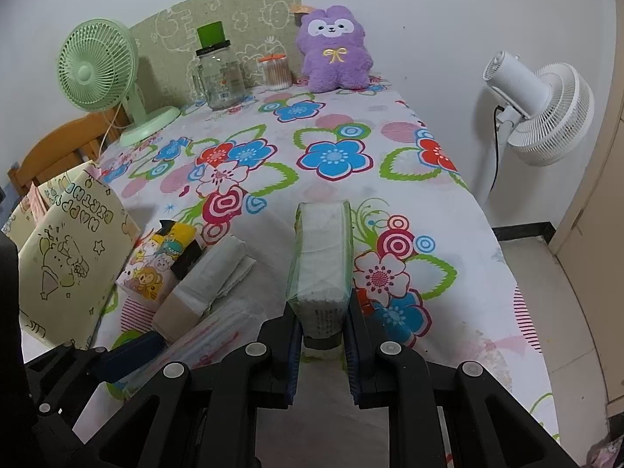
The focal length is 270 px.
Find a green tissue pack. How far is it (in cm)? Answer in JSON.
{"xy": [322, 263], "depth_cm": 10.1}
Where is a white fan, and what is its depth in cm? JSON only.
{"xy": [536, 111], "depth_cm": 40.7}
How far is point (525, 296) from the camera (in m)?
0.841
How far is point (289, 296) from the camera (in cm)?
9.4
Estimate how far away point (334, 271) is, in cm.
9.7
